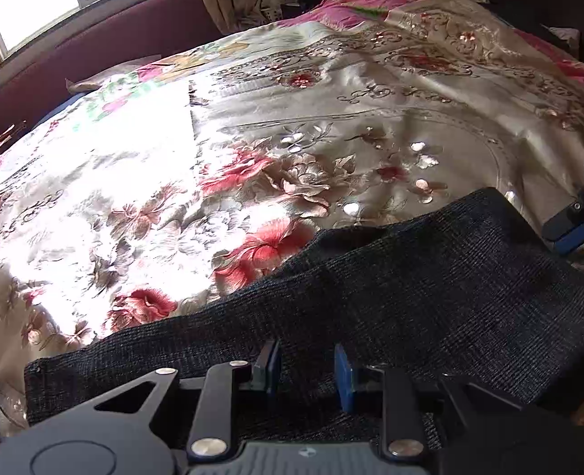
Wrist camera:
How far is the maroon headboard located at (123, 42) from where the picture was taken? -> 159.0 centimetres, roughly.
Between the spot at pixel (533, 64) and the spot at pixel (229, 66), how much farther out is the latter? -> Roughly 21.3 centimetres farther from the camera.
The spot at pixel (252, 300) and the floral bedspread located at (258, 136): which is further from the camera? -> The floral bedspread located at (258, 136) lies farther out.
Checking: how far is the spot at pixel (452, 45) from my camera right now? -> 62.0 centimetres, roughly.
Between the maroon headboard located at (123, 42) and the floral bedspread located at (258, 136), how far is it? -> It comes to 184.5 centimetres.
